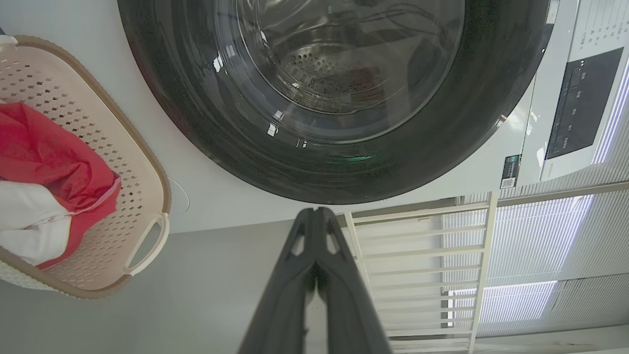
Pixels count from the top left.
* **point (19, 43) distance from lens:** 33.2 centimetres
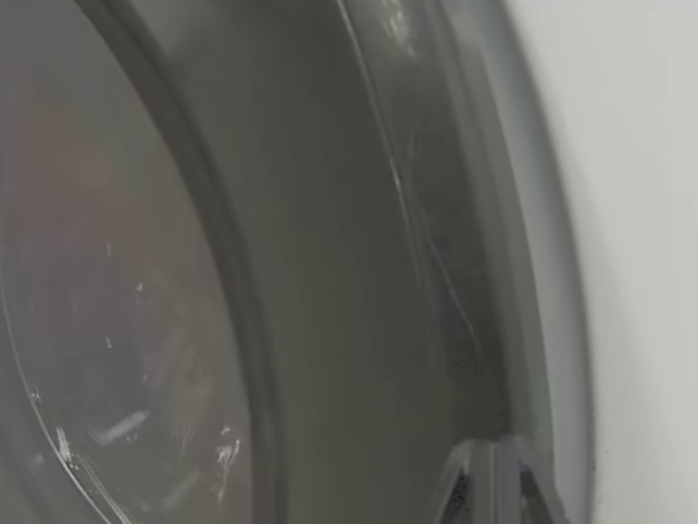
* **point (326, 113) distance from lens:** 13.3 centimetres
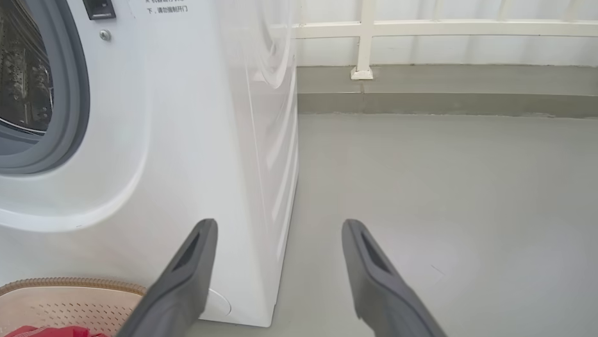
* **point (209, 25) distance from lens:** 20.8 centimetres
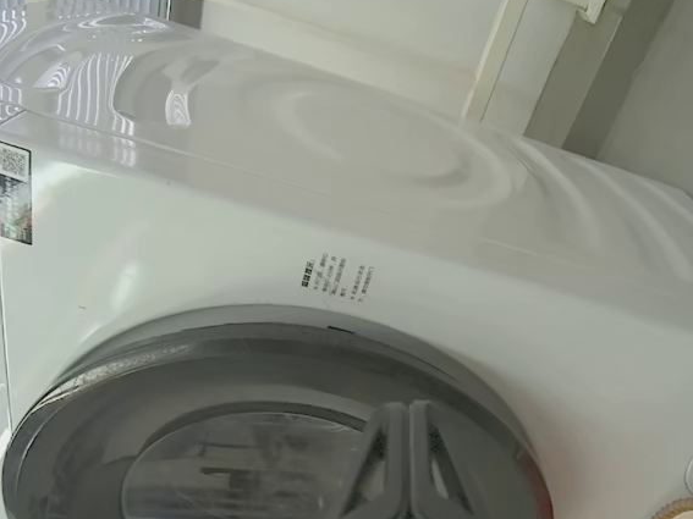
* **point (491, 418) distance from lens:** 41.2 centimetres
